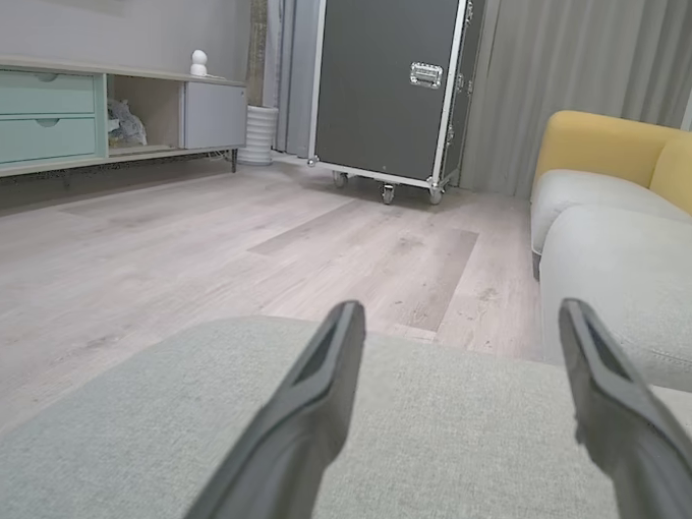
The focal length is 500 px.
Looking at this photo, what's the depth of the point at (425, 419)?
about 1.1 ft
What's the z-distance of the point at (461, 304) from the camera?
about 4.9 ft
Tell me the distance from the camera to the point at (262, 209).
about 7.6 ft
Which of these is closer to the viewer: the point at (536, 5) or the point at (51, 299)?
the point at (51, 299)
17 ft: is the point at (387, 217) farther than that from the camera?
no
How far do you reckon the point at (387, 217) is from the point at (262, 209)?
about 1.9 ft
